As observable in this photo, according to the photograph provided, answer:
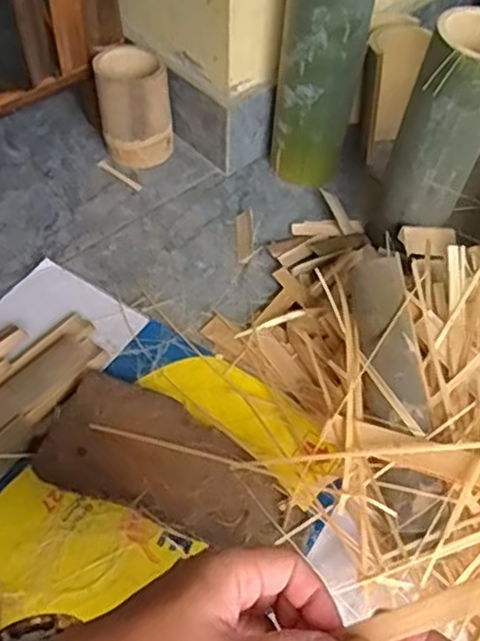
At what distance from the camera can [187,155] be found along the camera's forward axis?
88.7 cm

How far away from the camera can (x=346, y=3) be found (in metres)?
0.671

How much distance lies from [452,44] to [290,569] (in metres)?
0.446

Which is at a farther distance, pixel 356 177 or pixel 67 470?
pixel 356 177

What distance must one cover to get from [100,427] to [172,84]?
45.4cm

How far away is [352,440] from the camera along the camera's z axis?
0.584 metres

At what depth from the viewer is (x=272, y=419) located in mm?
649

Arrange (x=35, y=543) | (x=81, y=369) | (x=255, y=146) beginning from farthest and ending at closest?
(x=255, y=146) → (x=81, y=369) → (x=35, y=543)

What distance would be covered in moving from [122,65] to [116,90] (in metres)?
0.037

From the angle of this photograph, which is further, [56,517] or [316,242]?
[316,242]

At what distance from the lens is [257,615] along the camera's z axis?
37.6 centimetres

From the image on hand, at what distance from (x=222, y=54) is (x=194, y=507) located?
0.495 metres

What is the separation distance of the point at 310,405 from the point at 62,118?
1.756ft

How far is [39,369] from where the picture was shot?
2.141ft

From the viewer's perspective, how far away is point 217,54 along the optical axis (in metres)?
0.771

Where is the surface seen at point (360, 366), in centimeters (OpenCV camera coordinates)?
(11.0, 4.2, 62.1)

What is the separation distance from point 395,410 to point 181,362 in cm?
21.7

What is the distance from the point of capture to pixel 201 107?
85.2 cm

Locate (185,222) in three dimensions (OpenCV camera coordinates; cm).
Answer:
(-6.5, -11.8, 81.4)

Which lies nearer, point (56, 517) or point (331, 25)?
point (56, 517)

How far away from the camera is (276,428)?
2.116 feet

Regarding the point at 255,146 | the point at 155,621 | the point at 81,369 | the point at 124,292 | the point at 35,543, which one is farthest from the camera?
the point at 255,146

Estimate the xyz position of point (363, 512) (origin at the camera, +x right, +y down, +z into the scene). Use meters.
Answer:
(0.100, 0.155, 0.557)
